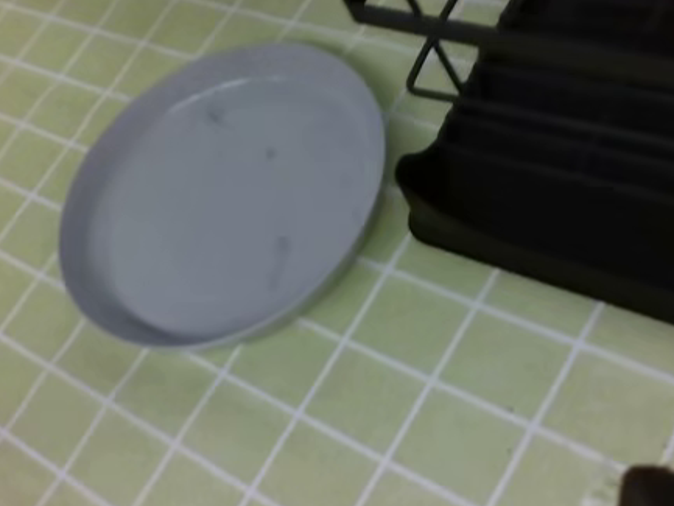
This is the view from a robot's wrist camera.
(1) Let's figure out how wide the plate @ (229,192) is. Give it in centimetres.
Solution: 18.6cm
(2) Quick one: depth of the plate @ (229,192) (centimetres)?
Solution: 49.6cm
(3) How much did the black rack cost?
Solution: I can't tell the rack's price from the photo.
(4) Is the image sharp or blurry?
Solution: Somewhat blurry
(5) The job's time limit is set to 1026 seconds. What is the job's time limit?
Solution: The time limit is 1026 seconds.
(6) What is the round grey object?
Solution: Plate
